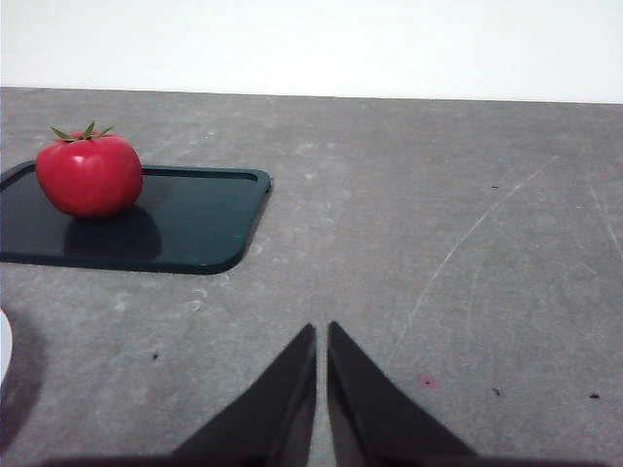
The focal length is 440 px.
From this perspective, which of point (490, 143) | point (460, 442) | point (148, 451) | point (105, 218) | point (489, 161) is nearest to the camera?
point (460, 442)

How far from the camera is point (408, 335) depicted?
27.8 centimetres

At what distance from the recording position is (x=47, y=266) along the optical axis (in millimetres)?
336

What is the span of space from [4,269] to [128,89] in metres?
0.466

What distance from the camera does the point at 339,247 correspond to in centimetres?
35.7

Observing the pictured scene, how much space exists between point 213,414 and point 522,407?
164 millimetres

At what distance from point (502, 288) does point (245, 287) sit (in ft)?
0.604

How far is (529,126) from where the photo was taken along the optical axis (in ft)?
1.909

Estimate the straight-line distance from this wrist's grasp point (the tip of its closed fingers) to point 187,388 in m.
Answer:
0.154

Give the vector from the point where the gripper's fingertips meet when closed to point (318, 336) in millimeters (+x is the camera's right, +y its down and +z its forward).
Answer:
(-1, 36, 154)

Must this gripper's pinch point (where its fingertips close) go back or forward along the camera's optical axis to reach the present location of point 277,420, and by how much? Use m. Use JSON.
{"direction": "back", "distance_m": 0.048}

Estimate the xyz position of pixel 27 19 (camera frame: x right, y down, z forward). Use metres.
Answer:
(-0.444, -0.324, 0.666)

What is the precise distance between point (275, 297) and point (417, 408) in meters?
0.233

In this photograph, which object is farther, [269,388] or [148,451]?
[148,451]

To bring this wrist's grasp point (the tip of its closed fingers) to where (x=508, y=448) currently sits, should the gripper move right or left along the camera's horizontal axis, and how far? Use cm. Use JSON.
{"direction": "right", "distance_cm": 9.2}

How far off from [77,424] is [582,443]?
0.255 metres

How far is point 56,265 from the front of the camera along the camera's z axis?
0.336 meters

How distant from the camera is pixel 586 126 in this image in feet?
1.908

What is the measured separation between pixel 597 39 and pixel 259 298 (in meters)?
0.615

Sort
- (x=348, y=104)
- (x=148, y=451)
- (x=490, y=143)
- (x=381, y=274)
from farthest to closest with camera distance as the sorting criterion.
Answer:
(x=348, y=104) > (x=490, y=143) > (x=381, y=274) > (x=148, y=451)

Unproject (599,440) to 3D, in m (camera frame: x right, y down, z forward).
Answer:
(0.140, 0.104, 0.219)

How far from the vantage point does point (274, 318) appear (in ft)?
0.951

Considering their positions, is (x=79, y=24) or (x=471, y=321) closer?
(x=471, y=321)

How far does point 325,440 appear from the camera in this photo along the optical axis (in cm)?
22.0

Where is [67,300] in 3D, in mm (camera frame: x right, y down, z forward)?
(-173, 47, 304)

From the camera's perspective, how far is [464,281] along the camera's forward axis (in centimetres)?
32.1

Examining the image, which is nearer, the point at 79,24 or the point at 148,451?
the point at 148,451
